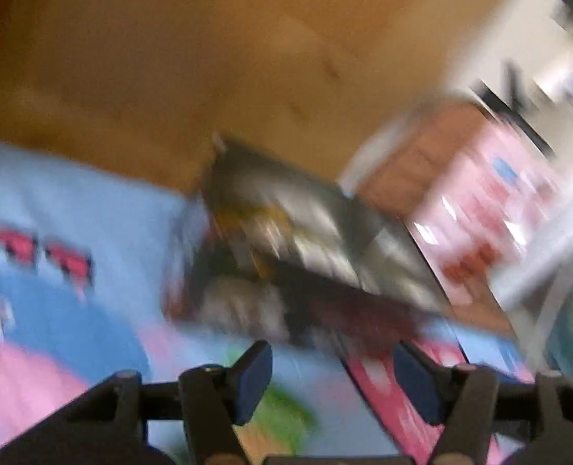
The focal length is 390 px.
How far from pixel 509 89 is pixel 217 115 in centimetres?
34.9

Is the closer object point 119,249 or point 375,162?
point 119,249

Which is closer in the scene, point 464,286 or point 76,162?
point 76,162

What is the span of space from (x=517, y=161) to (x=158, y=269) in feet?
1.229

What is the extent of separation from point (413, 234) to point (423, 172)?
2.98 inches

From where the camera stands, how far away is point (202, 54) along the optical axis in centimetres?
29.7

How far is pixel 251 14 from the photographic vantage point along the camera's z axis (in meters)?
0.280

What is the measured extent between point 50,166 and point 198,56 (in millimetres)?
150

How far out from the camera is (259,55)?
1.017 feet

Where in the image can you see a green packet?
(288, 417)

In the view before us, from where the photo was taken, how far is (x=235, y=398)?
9.4 centimetres

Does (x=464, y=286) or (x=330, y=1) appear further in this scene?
(x=464, y=286)

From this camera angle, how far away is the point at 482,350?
42.8 centimetres

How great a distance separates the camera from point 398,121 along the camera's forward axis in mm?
392

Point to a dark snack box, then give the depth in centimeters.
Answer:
[309,266], 21.6 centimeters

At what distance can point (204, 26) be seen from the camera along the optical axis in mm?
279

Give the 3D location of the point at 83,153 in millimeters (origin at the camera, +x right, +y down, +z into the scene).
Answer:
(-183, -72, 307)

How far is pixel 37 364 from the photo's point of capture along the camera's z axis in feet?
0.517

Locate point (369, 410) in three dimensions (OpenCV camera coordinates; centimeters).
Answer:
(5.9, 13.1, 25.8)
